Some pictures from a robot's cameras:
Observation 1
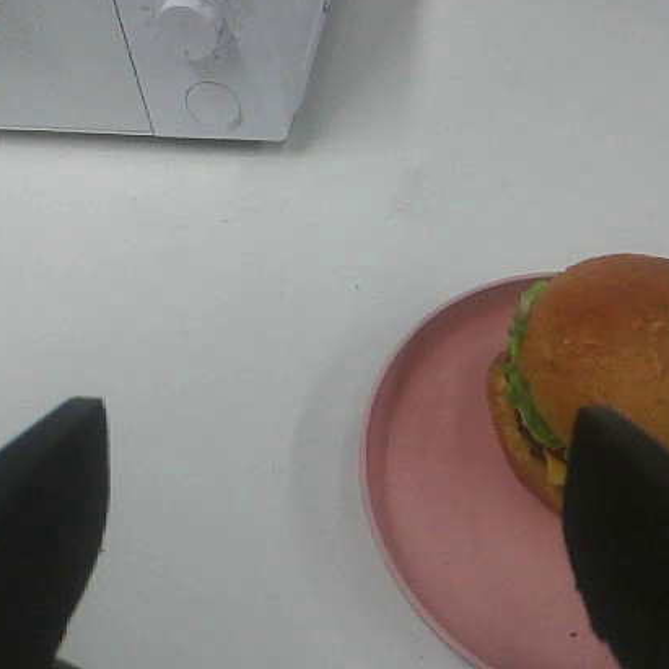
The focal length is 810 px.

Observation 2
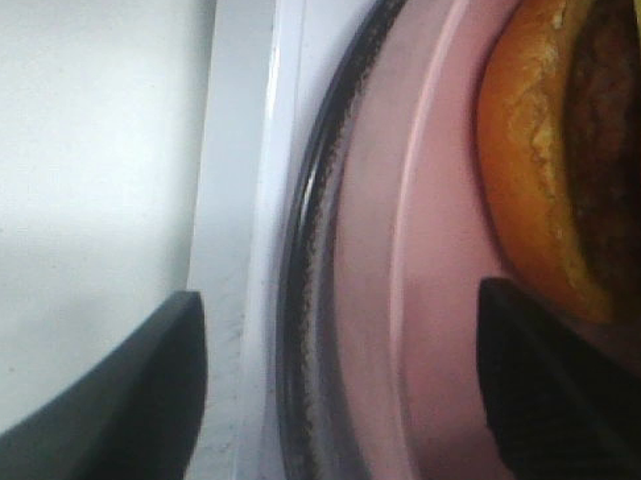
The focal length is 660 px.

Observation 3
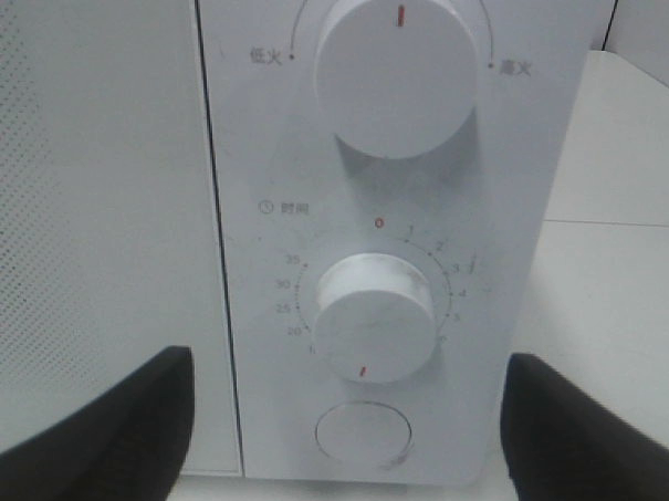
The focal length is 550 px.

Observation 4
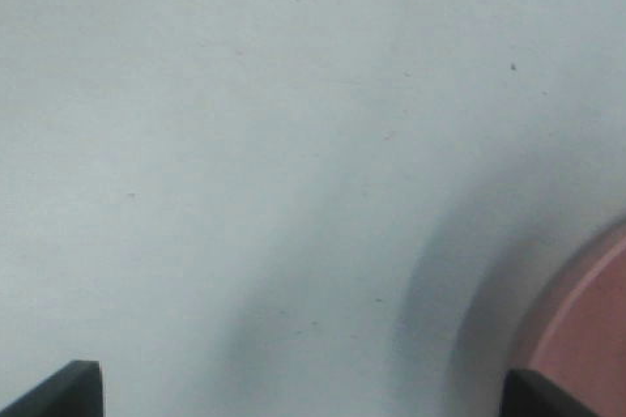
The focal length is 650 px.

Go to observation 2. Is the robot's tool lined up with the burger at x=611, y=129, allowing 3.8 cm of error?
Nope.
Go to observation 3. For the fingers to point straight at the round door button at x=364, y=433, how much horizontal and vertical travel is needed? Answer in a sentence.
Adjust 0.5 cm right and 6.5 cm down.
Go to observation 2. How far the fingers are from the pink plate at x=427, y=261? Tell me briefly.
Around 5.8 cm, I'd say.
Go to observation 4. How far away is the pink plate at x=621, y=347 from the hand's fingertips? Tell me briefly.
Looks like 16.2 cm.
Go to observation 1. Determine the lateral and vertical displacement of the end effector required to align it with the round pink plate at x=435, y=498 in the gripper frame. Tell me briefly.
About 4.5 cm right and 16.6 cm down.
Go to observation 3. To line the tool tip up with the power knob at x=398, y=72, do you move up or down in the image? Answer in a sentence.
Head up to aim at the power knob at x=398, y=72.
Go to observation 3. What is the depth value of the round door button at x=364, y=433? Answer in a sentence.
The depth is 20.4 cm.
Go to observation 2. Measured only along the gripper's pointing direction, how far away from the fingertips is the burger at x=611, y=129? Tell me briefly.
4.5 cm in the pointing direction.
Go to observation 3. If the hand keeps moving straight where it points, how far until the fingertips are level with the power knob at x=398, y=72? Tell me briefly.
2.6 cm in the pointing direction.
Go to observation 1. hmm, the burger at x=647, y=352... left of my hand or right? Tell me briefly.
Confirmed: right.
